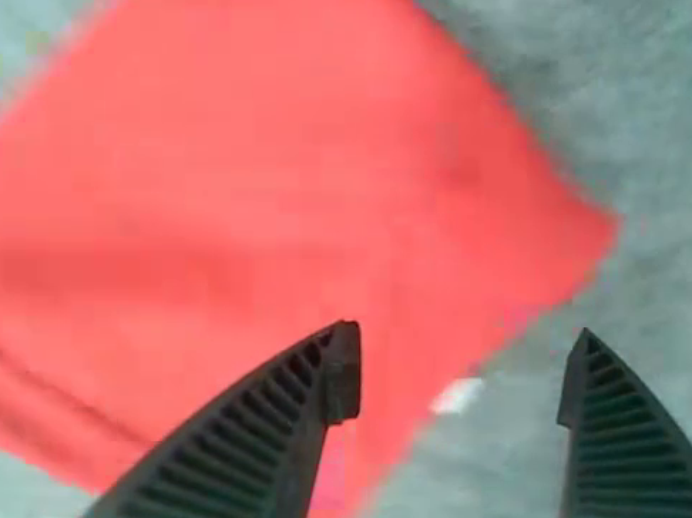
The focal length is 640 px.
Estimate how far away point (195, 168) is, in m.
0.200
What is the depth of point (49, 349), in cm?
21.3
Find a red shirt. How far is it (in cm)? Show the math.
Position in the image: (232, 207)
Opposite edges: (33, 463), (451, 40)
Size in the image = sqrt((451 - 33)^2 + (463 - 40)^2) = 595 px
True size ≈ 19.7 cm
Depth = focal length * true size / size in the image = 640 * 19.7 / 595 = 21.2 cm
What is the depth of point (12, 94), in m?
0.195
